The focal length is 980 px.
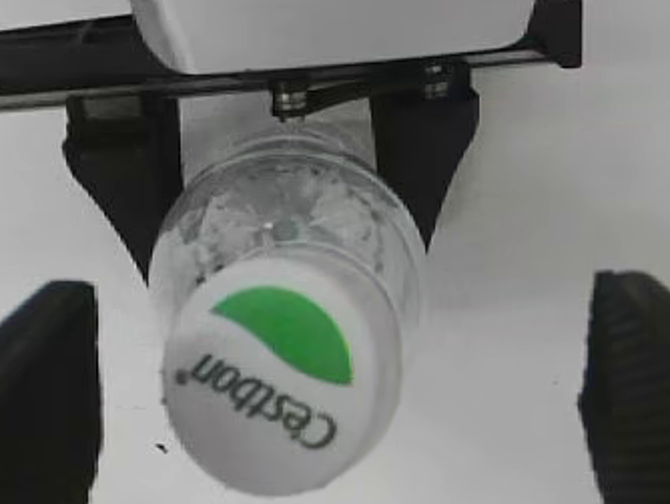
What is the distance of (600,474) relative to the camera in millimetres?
120

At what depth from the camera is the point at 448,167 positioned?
10.28 inches

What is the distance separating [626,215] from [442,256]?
63 mm

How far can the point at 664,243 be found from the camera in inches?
12.99

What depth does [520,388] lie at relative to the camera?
334 millimetres

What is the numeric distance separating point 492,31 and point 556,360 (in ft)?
0.598

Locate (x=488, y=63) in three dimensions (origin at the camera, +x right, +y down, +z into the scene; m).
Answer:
(0.041, -0.050, 0.258)

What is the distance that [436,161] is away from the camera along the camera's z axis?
0.853 feet

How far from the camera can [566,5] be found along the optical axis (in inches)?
9.96

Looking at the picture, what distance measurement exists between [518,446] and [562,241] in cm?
7.0

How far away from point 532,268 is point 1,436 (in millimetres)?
256

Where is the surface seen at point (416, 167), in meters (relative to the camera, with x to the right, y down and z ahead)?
(0.022, -0.022, 0.261)

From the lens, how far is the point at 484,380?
1.092 ft

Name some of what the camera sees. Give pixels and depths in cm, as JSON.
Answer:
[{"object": "white cap", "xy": [285, 380], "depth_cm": 14.0}]

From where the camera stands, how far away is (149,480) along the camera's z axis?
0.330 m

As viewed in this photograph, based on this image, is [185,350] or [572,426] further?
[572,426]

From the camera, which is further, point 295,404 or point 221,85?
point 221,85

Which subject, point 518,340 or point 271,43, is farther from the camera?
point 518,340
